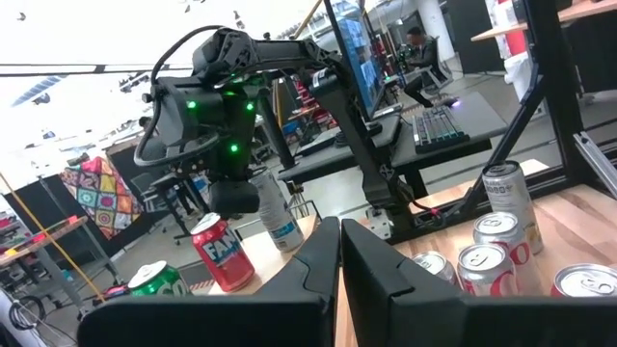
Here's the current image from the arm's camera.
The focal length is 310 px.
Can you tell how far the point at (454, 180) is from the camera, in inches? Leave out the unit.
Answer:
98.4
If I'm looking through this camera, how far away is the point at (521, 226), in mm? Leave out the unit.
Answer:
419
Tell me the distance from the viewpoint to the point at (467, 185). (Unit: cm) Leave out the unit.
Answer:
80.4
